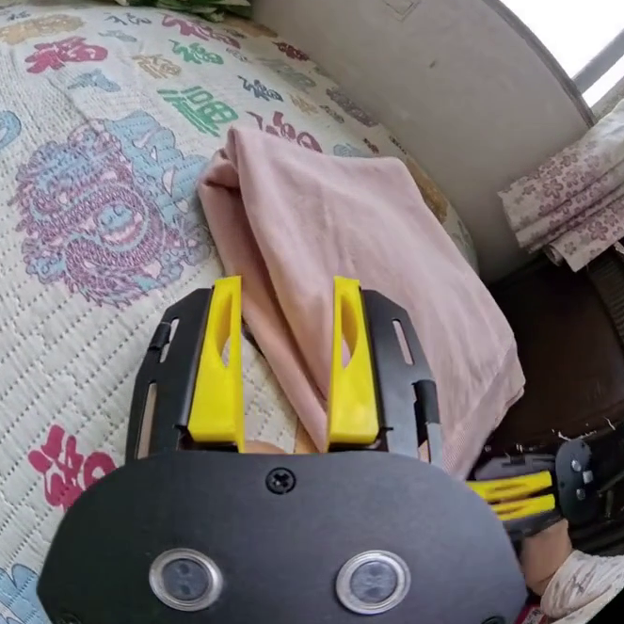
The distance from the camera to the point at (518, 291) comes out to 0.915 metres.
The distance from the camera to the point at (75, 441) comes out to 0.132 metres.
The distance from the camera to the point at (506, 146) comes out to 0.761 metres.
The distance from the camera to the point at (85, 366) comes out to 0.155 metres.
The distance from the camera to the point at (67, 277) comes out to 0.160 metres.
